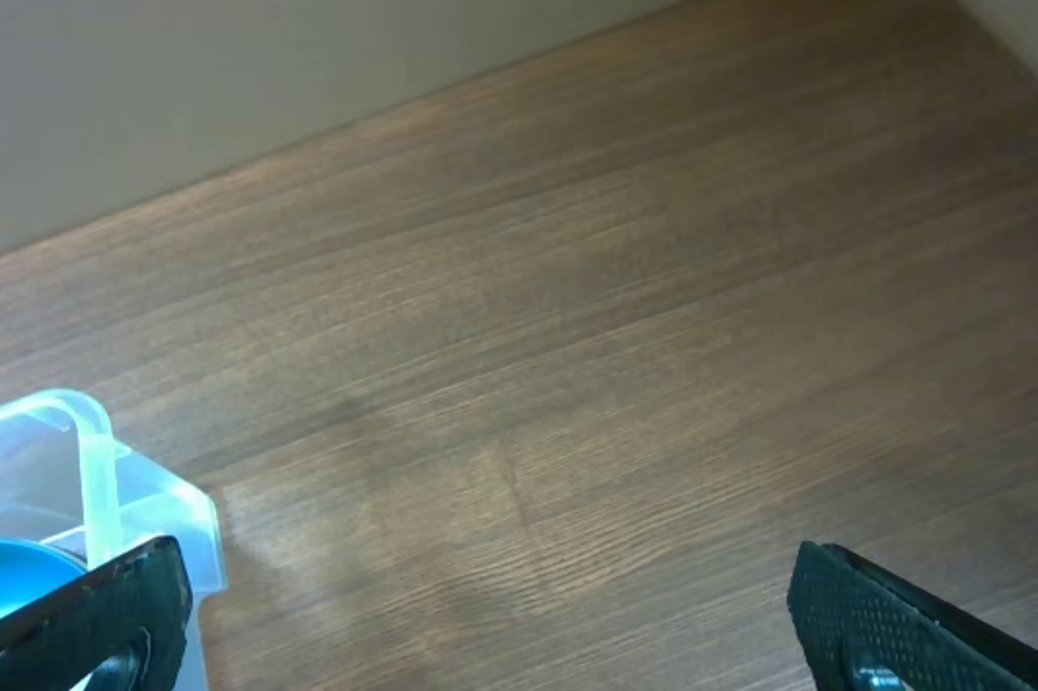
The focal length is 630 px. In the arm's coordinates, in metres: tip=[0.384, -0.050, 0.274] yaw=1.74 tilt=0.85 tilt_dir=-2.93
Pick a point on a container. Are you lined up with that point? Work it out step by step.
Container: at (24, 473)
Going straight down, the gripper lands at: (531, 607)
Offset right in the image ≈ -0.252 m
Offset up in the image ≈ 0.057 m
Image right, in the arm's axes = (cos(yaw), sin(yaw)) = (cos(1.74), sin(1.74)) = (-0.168, 0.986)
Image up, in the arm's axes = (-sin(yaw), cos(yaw)) = (-0.986, -0.168)
Move = offset right × image right + offset up × image up = -0.252 × (-0.168, 0.986) + 0.057 × (-0.986, -0.168) = (-0.014, -0.258) m
New position = tip + move = (0.384, -0.050) + (-0.014, -0.258) = (0.370, -0.308) m
Distance to move = √((-0.014)² + (-0.258)²) = 0.258 m
Lined up (within 0.02 m)? 0.258 ≥ 0.02, so no
